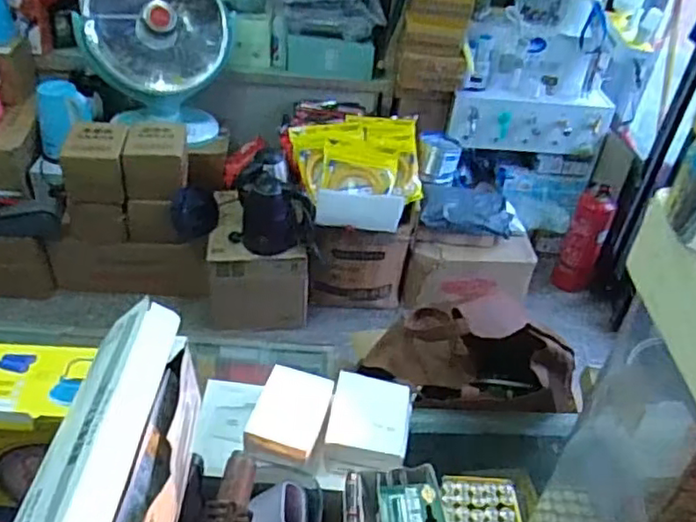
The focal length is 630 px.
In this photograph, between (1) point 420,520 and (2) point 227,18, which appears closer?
(1) point 420,520

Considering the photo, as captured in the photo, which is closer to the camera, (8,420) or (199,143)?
(8,420)

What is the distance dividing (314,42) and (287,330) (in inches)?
42.29

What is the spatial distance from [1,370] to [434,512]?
0.430 meters

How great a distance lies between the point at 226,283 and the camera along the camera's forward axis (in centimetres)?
194.0

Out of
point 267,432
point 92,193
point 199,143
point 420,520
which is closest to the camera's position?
point 420,520

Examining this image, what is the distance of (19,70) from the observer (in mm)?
2183

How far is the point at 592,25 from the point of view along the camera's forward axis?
2318 mm

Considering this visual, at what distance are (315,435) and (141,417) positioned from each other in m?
0.250

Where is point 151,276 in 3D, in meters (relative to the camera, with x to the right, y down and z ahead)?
(-0.674, 0.053, 2.148)

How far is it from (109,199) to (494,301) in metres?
1.375

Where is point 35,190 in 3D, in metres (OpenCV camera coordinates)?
(-1.066, -0.241, 2.138)

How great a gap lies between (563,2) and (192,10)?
1.400 m

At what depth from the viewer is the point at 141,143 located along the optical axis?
185.5 centimetres

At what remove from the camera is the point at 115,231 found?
2023 mm

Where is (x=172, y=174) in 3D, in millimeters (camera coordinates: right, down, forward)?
(-531, -262, 1898)

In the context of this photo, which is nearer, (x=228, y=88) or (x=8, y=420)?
(x=8, y=420)

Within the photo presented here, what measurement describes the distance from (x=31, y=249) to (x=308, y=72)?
1.182 metres

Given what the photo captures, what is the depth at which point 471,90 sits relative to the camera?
92.06 inches

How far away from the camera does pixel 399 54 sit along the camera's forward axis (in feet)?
7.539

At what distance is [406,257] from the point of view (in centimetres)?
213.8

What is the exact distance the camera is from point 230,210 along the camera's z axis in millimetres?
2018

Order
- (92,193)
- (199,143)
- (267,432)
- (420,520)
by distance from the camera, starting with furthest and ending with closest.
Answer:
(199,143), (92,193), (267,432), (420,520)
